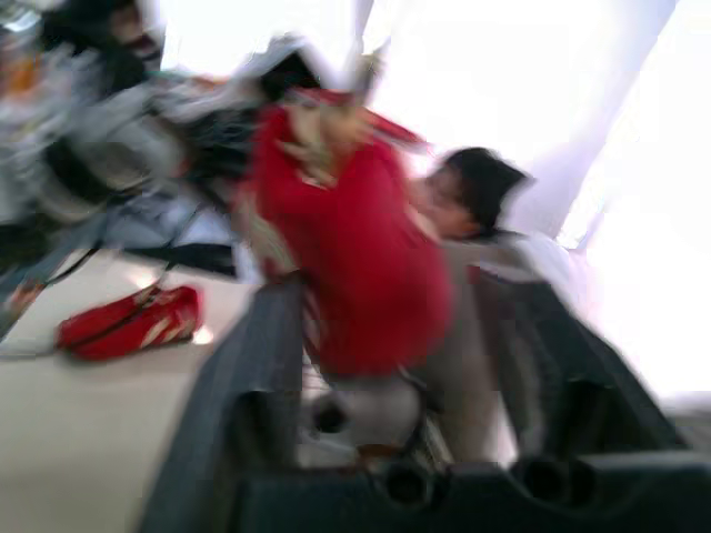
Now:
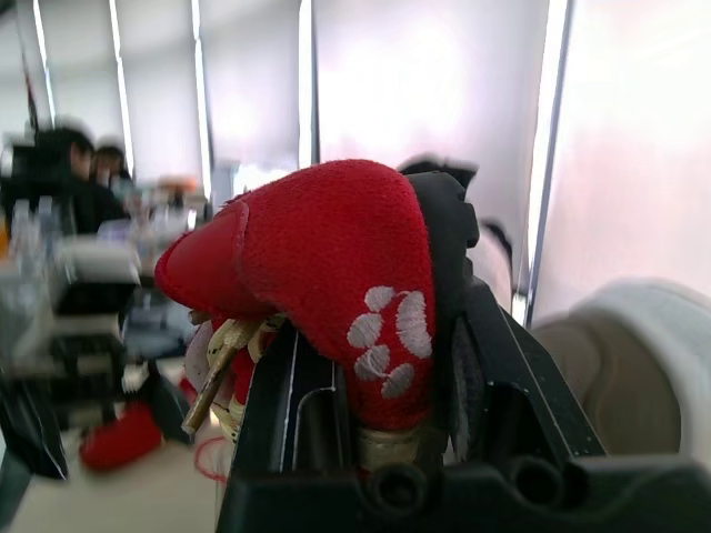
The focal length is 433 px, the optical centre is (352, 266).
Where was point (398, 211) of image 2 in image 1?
moved
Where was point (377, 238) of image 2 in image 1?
moved
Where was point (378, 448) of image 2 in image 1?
moved
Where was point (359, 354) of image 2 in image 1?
moved
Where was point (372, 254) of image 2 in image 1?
moved
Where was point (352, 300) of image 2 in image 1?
moved
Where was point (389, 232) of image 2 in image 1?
moved
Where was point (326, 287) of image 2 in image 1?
moved
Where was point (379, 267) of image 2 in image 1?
moved
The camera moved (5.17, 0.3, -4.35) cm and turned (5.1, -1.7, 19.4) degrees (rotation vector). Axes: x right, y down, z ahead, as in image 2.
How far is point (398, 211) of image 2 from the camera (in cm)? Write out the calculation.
Match in image 1: it moved, so can't triangulate
Estimated depth ≈ 6.7 cm
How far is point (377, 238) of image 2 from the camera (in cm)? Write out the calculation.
Match in image 1: it moved, so can't triangulate
Estimated depth ≈ 6.6 cm
